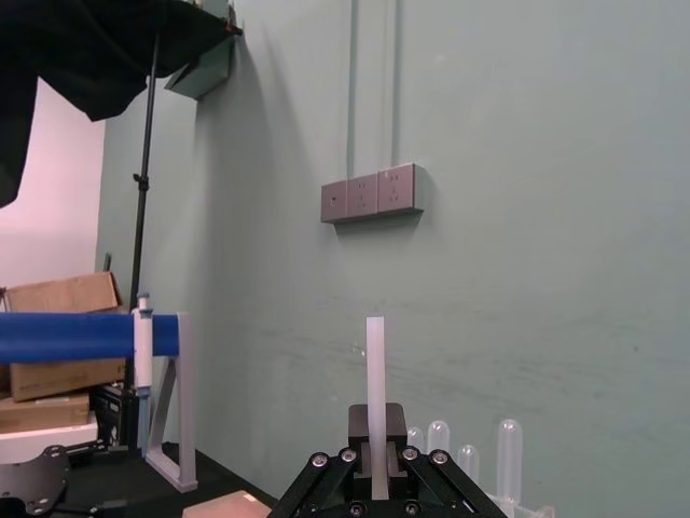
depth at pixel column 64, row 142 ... 2435 mm.
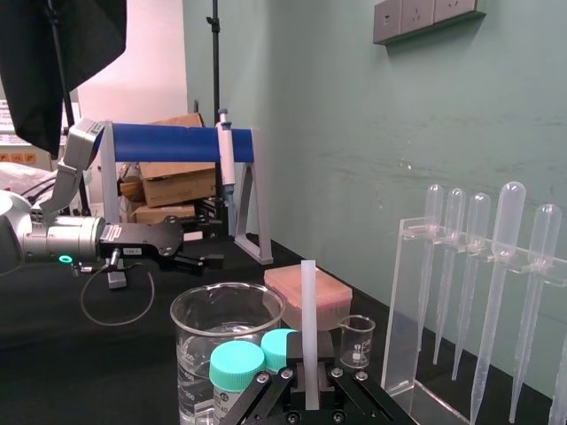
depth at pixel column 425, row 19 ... 716 mm.
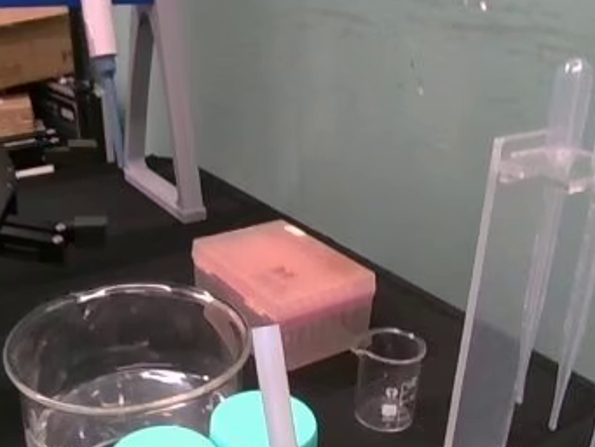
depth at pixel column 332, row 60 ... 1055 mm.
